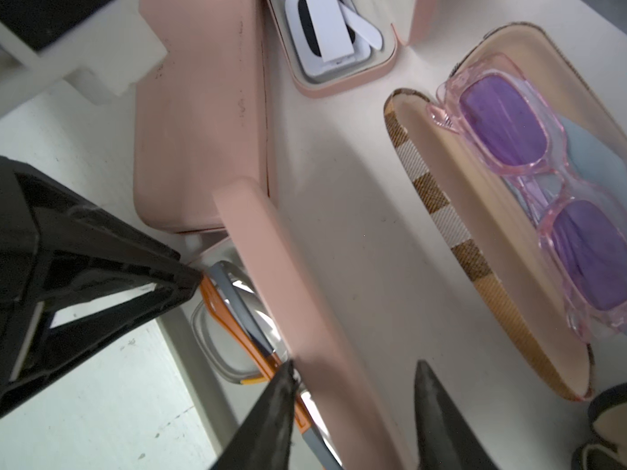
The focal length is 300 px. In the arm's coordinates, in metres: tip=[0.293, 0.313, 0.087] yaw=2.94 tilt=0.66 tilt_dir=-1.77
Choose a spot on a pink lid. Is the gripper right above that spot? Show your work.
Pink lid: at (312, 313)
Where the gripper would land: (349, 379)
Gap right in the image ~ -0.011 m
Gap up in the image ~ 0.019 m
Image right, in the arm's axes = (cos(yaw), sin(yaw)) = (cos(2.94), sin(2.94)) = (-0.980, 0.200)
Image up, in the arm's axes = (-sin(yaw), cos(yaw)) = (-0.200, -0.980)
Move = gap right * image right + gap up * image up = -0.011 * (-0.980, 0.200) + 0.019 * (-0.200, -0.980) = (0.007, -0.021) m
Goal = tip + move = (0.293, 0.313) + (0.007, -0.021) = (0.300, 0.292) m
Distance to move = sqrt(0.007**2 + (-0.021)**2) = 0.022 m
Lined up (within 0.02 m)? 0.022 >= 0.02, so no
